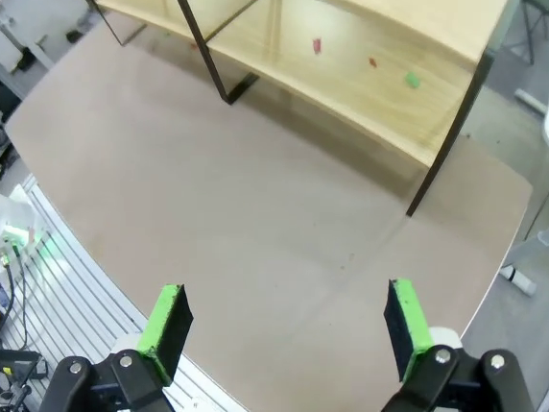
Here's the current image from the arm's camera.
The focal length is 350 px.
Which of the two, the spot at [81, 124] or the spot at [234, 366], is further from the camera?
the spot at [81, 124]

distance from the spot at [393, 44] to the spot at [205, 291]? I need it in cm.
48.7 cm

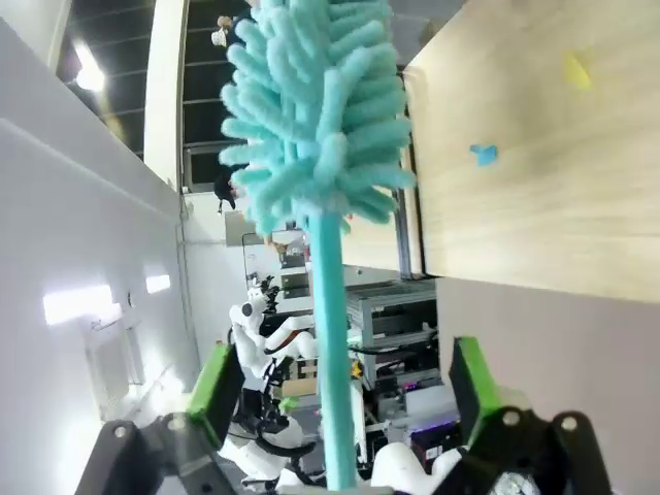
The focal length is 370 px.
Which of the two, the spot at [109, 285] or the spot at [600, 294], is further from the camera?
the spot at [109, 285]

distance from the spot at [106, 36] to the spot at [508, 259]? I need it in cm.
607.3 cm

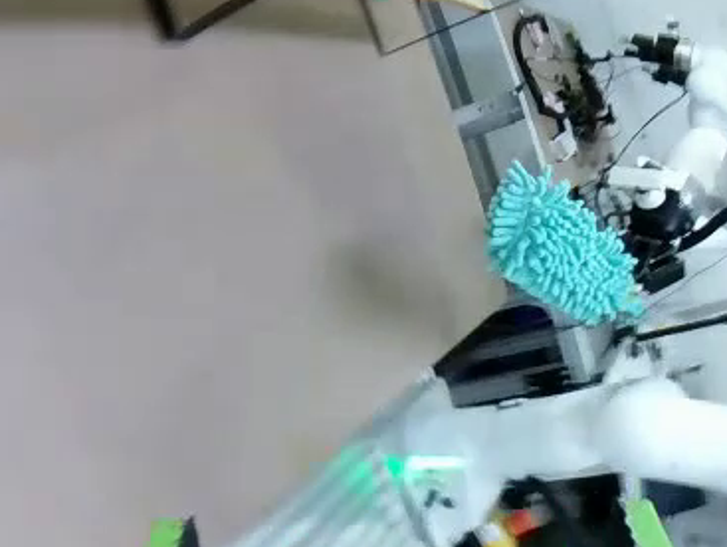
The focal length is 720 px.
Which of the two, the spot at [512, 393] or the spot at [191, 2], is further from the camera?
the spot at [512, 393]

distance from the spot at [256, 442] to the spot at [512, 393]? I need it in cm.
161.7 cm

